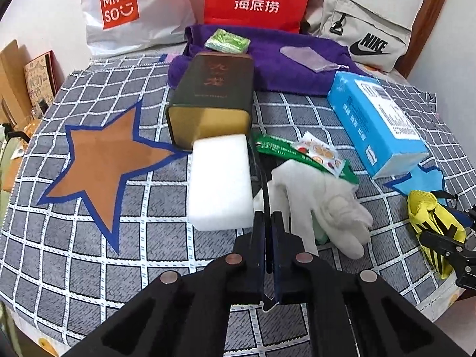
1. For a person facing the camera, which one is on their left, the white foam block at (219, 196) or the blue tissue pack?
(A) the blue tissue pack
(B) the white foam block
A
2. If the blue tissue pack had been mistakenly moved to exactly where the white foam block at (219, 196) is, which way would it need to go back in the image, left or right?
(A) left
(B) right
B
